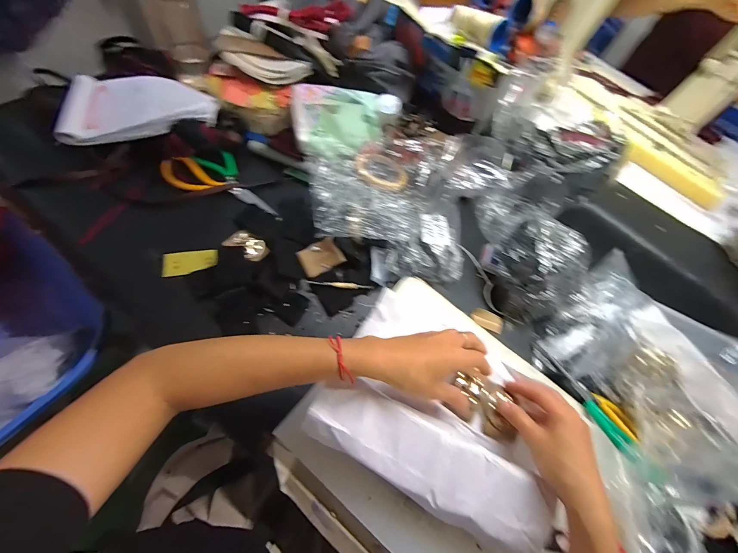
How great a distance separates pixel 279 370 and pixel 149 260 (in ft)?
0.964

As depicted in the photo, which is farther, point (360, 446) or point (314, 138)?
point (314, 138)

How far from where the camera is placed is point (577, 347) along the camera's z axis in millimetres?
459

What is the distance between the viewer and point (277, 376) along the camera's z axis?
0.278 meters

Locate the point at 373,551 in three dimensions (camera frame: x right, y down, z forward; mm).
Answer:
(5, 278, 315)

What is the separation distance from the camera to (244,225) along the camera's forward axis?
0.484m

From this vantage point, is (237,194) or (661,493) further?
(237,194)

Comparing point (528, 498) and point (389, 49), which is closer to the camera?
point (528, 498)

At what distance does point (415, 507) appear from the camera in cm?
32.1

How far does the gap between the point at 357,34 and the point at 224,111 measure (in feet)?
0.862

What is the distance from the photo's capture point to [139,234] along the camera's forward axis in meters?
0.436

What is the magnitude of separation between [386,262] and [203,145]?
32.4 cm

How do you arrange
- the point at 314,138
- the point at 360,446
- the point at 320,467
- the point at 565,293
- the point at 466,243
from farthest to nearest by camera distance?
the point at 466,243
the point at 314,138
the point at 565,293
the point at 320,467
the point at 360,446

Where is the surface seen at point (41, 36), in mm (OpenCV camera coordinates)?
(-1063, -780, 1013)

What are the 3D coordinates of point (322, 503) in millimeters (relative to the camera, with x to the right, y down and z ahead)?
(-49, 240, 329)

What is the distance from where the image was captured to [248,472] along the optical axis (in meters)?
0.437

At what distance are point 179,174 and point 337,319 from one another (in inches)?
13.51

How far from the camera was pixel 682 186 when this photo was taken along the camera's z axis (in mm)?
583

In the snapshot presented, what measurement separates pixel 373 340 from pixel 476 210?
370 millimetres

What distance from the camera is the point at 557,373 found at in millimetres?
454

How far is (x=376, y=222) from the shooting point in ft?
1.572

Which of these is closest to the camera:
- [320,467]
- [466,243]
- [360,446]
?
[360,446]

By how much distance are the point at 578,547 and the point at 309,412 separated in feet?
0.842
